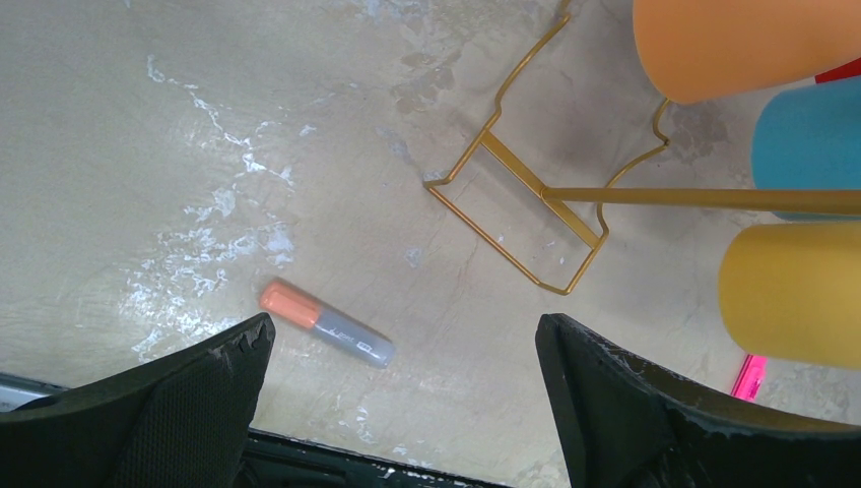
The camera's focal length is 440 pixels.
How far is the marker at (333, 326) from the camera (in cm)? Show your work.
Real size ~ 11.7 cm
Opposite edges: (264, 290), (391, 356)
Apparent size = sqrt((391 - 264)**2 + (356 - 290)**2) = 143 px
Depth = focal length * real size / apparent size = 440 * 11.7 / 143 = 36.0 cm
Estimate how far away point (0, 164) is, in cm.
28.1
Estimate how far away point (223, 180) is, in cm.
32.4
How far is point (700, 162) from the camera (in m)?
0.471
